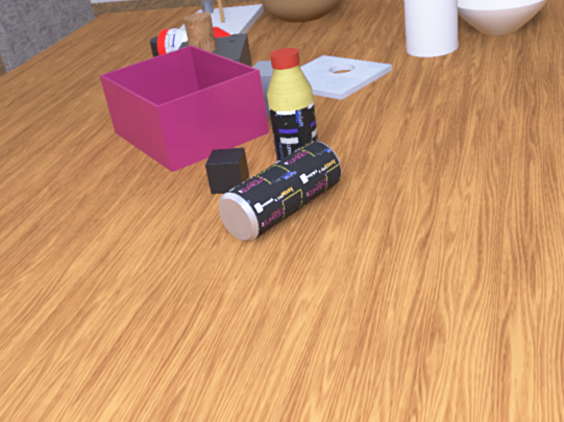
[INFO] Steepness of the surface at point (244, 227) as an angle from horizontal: 90 deg
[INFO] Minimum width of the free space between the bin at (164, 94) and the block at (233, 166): 0.060m
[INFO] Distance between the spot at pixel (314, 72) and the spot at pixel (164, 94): 0.225m
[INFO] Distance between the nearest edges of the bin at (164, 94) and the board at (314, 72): 0.096m
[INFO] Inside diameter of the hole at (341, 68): 0.038m
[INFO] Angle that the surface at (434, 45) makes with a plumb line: 0 deg
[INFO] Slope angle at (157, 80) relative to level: 90 deg
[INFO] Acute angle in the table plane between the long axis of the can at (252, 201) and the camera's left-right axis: 48 deg
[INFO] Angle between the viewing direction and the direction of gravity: 60 deg
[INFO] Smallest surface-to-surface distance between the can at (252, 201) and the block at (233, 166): 0.043m
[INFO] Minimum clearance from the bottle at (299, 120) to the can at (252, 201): 0.004m
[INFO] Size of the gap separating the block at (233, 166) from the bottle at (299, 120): 0.034m
